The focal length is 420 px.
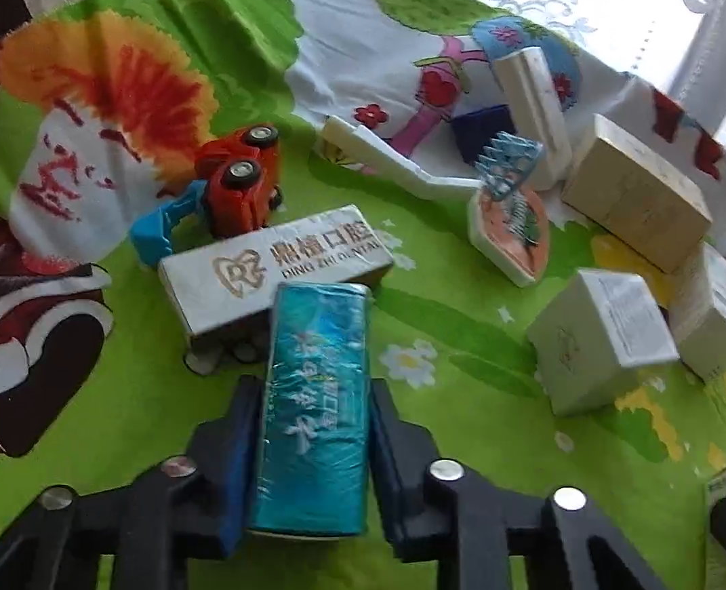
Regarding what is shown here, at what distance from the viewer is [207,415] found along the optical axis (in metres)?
0.118

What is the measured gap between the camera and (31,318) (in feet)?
0.366

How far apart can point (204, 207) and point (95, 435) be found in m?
0.086

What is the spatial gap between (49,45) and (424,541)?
0.194 metres

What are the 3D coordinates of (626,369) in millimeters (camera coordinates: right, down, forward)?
(88, 25, 118)

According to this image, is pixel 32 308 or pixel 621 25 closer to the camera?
pixel 32 308

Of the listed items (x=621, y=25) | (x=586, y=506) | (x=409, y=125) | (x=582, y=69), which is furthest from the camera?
(x=621, y=25)

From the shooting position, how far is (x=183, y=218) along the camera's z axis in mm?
159

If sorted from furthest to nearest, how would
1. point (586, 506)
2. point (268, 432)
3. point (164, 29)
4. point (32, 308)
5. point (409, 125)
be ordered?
point (409, 125), point (164, 29), point (32, 308), point (268, 432), point (586, 506)

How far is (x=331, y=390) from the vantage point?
9.9 centimetres

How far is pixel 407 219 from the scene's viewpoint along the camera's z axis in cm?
19.2

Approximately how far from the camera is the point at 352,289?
116mm

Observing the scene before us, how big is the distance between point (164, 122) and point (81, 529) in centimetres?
15.9

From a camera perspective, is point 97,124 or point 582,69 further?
point 582,69

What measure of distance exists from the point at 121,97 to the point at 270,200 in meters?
0.078

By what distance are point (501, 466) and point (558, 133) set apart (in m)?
0.189

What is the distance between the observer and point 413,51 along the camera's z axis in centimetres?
23.6

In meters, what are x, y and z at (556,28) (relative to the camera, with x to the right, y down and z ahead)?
(0.200, -0.255, 0.317)

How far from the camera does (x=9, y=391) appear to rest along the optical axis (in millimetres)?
99

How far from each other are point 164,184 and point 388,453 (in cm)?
13.7

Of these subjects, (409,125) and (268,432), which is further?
(409,125)

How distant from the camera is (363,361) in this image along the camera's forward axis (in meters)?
0.105

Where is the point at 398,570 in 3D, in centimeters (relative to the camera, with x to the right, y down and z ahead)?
(1.3, 8.0, 10.2)
